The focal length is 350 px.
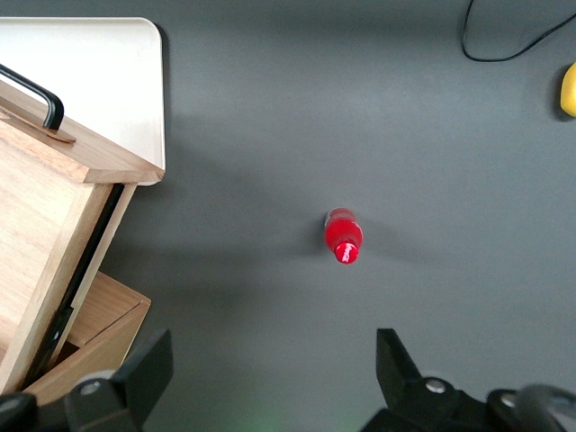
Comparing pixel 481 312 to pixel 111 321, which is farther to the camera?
pixel 481 312

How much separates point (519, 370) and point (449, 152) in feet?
1.35

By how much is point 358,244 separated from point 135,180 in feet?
0.89

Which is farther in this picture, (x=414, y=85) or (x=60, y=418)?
(x=414, y=85)

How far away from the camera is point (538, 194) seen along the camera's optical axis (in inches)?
22.00

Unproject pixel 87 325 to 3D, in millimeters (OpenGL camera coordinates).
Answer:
(-305, -163, -513)

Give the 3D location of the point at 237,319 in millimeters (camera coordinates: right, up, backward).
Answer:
(-102, -190, -640)

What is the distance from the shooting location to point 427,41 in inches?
20.94

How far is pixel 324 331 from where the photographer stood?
630mm

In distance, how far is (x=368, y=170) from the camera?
1.882ft

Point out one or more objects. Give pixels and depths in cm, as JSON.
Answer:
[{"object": "drawer", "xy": [45, 208], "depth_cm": 41.1}]

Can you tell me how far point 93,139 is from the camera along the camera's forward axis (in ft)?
1.31

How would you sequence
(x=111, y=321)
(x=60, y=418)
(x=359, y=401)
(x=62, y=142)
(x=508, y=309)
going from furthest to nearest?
(x=359, y=401), (x=508, y=309), (x=111, y=321), (x=62, y=142), (x=60, y=418)

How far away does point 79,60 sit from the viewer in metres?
0.58

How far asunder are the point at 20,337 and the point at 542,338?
0.76 metres

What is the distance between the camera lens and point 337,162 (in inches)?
22.64

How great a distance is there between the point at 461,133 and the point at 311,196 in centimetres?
26.0

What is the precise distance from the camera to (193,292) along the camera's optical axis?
0.64 meters
